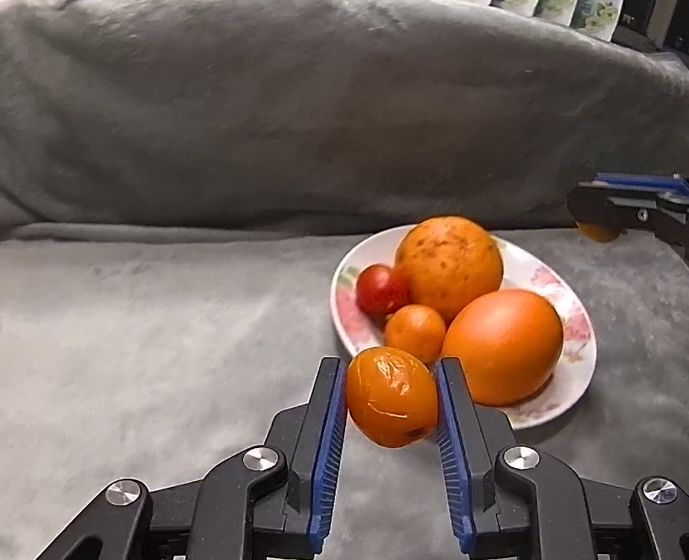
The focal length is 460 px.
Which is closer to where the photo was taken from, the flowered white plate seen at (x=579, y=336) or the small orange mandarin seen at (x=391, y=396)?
the small orange mandarin
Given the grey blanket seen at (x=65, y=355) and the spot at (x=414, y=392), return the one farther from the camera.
the grey blanket seen at (x=65, y=355)
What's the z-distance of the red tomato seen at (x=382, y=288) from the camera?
approximately 11.0 in
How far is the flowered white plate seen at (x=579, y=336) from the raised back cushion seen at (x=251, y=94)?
approximately 10.9 in
